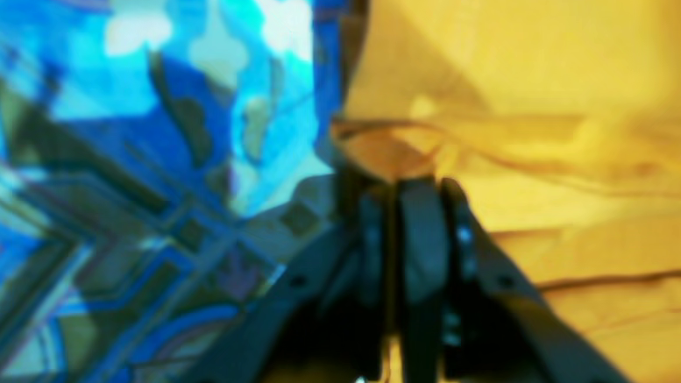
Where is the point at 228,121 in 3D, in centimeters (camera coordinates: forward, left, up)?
(11.8, 2.5, 1.6)

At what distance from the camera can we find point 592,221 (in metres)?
0.132

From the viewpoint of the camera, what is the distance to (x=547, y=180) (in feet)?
0.411

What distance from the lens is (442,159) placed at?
0.119m

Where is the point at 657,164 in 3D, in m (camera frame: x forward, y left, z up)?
(0.130, -0.094, 0.009)

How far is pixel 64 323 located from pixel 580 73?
0.470 feet

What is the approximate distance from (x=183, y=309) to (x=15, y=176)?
4.7 cm

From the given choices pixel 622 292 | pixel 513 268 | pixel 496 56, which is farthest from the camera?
pixel 622 292

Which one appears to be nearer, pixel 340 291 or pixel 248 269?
pixel 340 291

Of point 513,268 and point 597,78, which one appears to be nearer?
point 513,268

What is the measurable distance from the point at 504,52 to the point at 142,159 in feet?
0.286

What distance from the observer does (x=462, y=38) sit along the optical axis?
10.9cm

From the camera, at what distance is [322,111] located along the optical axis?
0.120m

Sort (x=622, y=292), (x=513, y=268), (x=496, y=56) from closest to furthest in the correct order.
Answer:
1. (x=513, y=268)
2. (x=496, y=56)
3. (x=622, y=292)

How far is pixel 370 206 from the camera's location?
0.334ft

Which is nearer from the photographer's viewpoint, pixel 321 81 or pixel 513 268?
pixel 513 268

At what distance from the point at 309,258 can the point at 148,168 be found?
0.048m

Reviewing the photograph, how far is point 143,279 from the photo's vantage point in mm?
126

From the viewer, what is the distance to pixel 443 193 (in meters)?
0.105

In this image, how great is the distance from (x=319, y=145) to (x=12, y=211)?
7.0 centimetres

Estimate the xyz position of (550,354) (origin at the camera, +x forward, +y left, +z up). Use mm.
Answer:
(65, -31, -24)

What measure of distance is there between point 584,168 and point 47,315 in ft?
0.472

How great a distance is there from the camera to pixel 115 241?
12.3 cm
